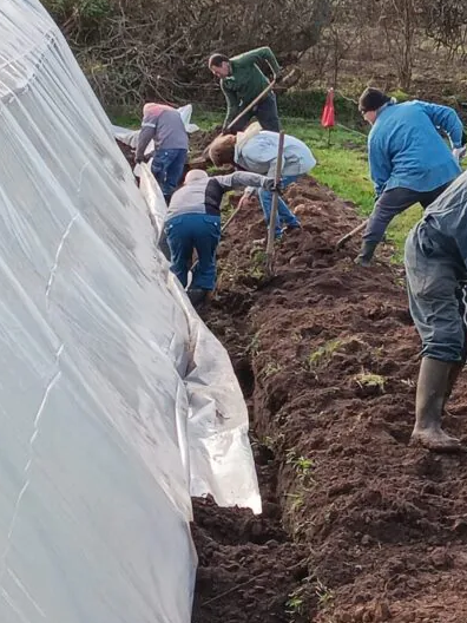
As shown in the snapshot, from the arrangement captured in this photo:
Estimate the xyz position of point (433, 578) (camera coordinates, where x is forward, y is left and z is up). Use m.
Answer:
(4.41, -0.86, -1.15)

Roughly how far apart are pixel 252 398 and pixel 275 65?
655 cm

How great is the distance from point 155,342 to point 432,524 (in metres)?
2.07

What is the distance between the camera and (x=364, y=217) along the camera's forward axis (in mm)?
10743

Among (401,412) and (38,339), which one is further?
(401,412)

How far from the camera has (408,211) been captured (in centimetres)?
1122

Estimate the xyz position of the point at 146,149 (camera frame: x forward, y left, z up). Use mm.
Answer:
(10941, 917, 1723)

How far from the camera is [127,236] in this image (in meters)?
7.40

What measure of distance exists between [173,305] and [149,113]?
134 inches

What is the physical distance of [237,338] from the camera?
7.85 m

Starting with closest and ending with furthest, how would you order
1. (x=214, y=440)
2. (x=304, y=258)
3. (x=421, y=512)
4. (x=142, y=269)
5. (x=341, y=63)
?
1. (x=421, y=512)
2. (x=214, y=440)
3. (x=142, y=269)
4. (x=304, y=258)
5. (x=341, y=63)

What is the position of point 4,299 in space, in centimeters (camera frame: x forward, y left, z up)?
(380, 83, 5)

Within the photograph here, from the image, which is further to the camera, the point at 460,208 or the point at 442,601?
the point at 460,208

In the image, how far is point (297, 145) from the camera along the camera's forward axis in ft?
27.6

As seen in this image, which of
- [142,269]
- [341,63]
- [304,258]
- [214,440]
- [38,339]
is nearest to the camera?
[38,339]

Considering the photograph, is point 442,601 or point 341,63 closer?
point 442,601

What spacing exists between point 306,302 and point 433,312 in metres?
2.29

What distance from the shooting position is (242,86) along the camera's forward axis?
12.4 metres

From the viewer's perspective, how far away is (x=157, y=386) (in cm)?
554

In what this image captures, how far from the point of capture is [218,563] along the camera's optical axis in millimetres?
4746

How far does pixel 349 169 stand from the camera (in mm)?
13306

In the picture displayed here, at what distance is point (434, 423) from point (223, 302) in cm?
317

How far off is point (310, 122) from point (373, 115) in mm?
8853
